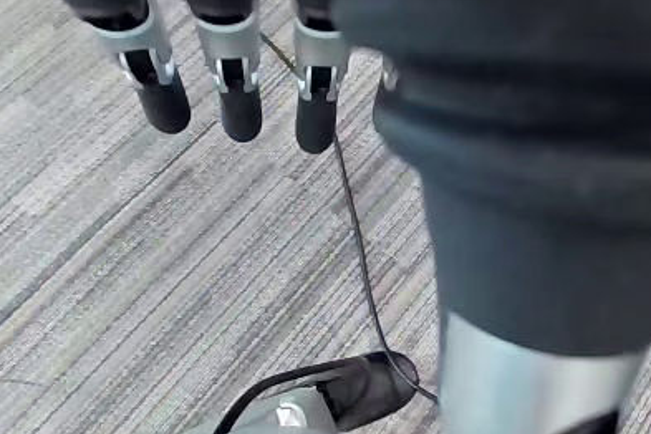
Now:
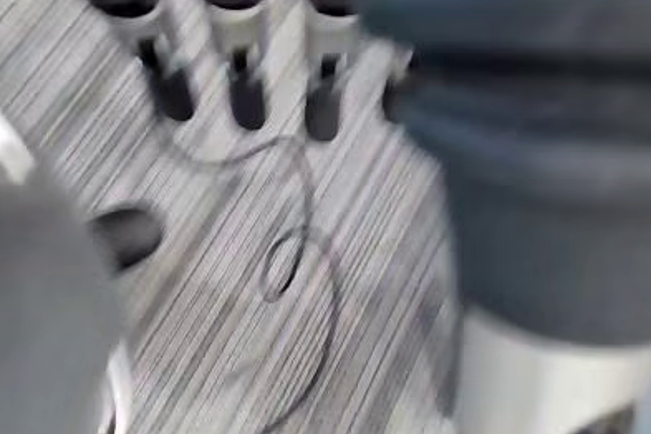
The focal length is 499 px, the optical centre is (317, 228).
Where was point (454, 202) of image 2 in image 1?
on the gripper
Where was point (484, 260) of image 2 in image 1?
on the gripper
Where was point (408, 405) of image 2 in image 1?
out of view
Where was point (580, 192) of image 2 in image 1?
on the gripper
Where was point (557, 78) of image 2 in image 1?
on the gripper
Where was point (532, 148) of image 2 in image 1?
on the gripper
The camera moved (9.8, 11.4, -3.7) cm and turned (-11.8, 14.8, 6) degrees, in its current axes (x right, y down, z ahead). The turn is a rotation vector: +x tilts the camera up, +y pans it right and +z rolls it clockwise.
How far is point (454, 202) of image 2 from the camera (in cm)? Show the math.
In image 1: it moves with the camera, so can't triangulate
Estimated depth ≈ 6.5 cm
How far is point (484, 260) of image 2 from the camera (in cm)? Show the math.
In image 1: it moves with the camera, so can't triangulate
Estimated depth ≈ 6.7 cm
